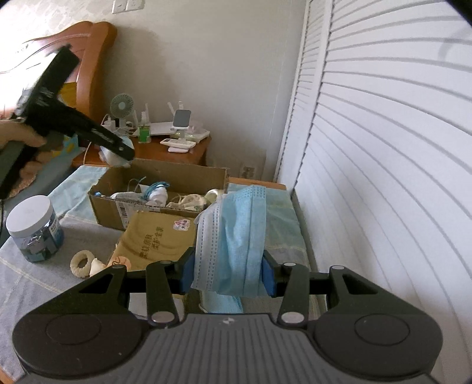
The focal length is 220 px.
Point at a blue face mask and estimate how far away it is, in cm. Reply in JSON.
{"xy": [232, 229], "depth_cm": 13.3}
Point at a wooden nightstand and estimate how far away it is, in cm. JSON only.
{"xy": [153, 151], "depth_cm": 76.2}
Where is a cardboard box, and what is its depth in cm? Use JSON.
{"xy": [187, 179], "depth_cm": 42.5}
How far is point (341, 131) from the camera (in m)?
0.303
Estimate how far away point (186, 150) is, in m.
0.777
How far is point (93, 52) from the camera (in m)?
0.661
